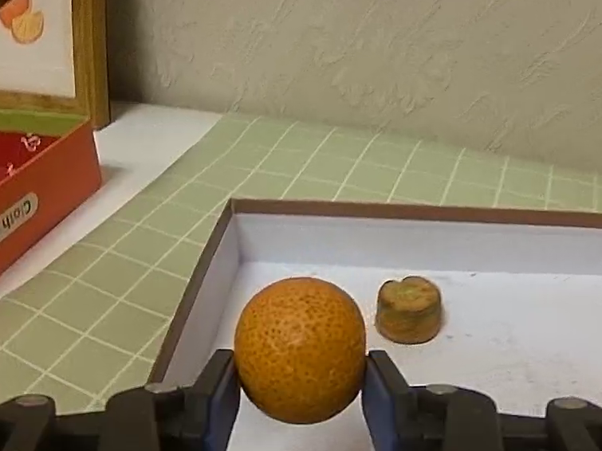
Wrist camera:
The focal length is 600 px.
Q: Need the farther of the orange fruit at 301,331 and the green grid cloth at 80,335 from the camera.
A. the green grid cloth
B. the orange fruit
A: A
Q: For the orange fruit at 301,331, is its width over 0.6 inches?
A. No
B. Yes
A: B
